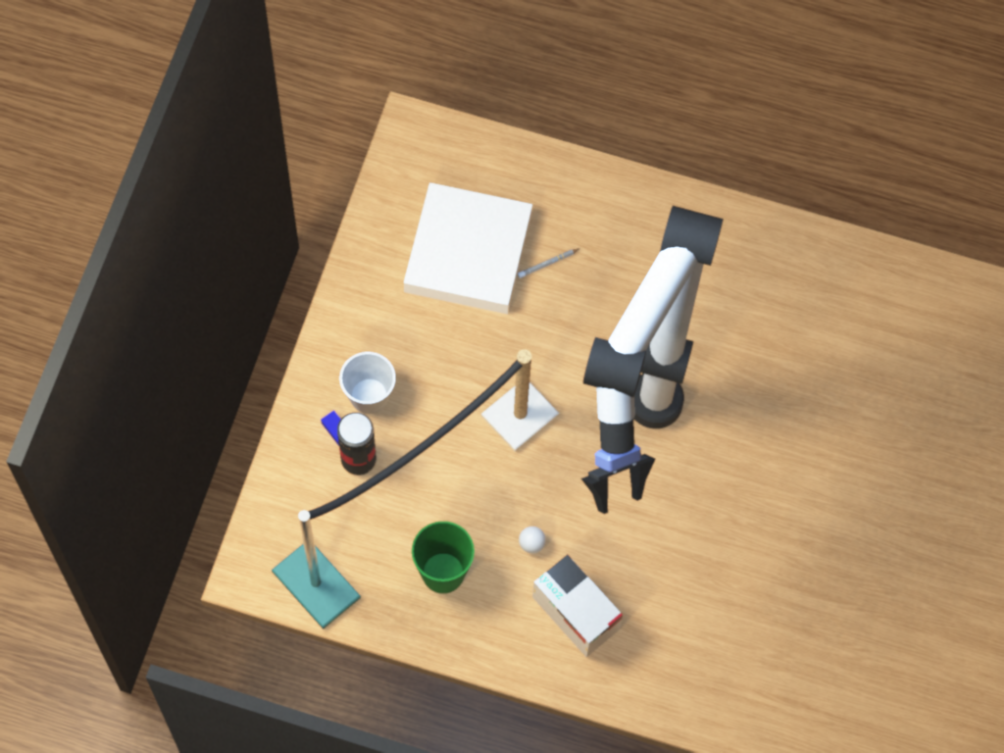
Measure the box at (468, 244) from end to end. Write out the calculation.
Actual span ≈ 18.0 cm
Endpoints: (454, 302), (481, 193)
Apparent span = sqrt((481 - 454)^2 + (302 - 193)^2) = 112 px
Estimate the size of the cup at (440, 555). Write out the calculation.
Actual span ≈ 10.0 cm
Endpoints: (426, 584), (456, 524)
Apparent span = sqrt((456 - 426)^2 + (584 - 524)^2) = 67 px
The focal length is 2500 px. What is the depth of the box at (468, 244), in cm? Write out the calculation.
Depth = focal length * actual span / apparent span = 2500 * 18.0 / 112 = 401.8 cm
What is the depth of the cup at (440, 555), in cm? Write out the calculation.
Depth = focal length * actual span / apparent span = 2500 * 10.0 / 67 = 373.1 cm
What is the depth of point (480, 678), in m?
3.605
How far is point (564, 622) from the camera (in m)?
3.586
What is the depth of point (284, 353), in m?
4.602
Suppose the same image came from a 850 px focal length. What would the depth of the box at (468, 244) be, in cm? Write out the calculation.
Depth = focal length * actual span / apparent span = 850 * 18.0 / 112 = 136.6 cm
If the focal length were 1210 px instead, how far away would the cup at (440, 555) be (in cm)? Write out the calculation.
Depth = focal length * actual span / apparent span = 1210 * 10.0 / 67 = 180.6 cm
